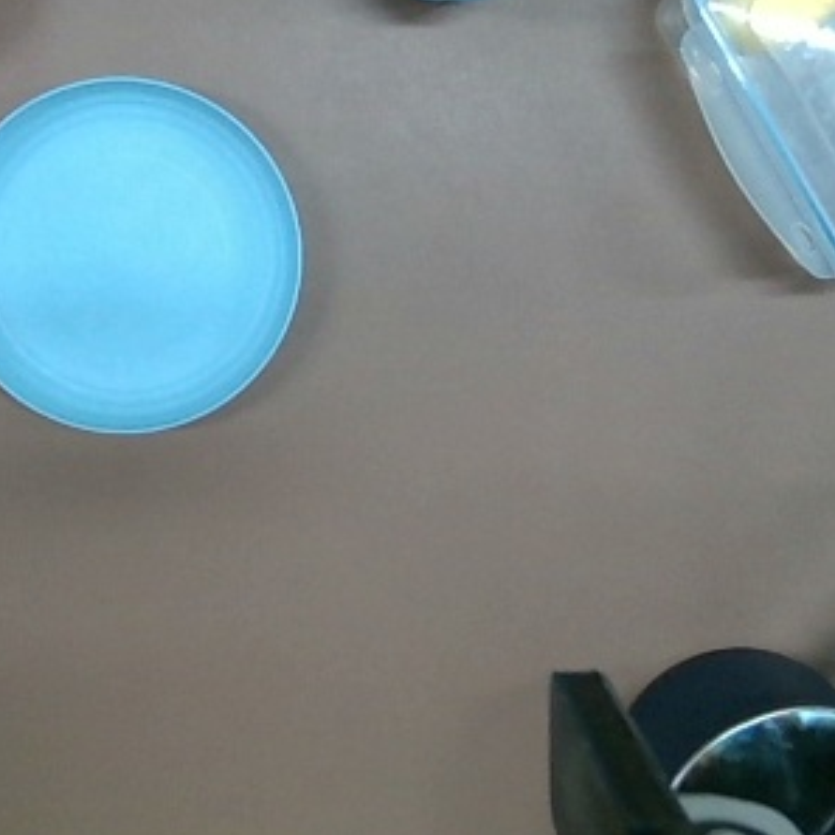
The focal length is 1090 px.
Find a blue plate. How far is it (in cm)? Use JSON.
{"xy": [122, 251], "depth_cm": 62.8}
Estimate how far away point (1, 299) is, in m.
0.626
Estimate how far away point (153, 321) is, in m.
0.632
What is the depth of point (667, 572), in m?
0.665
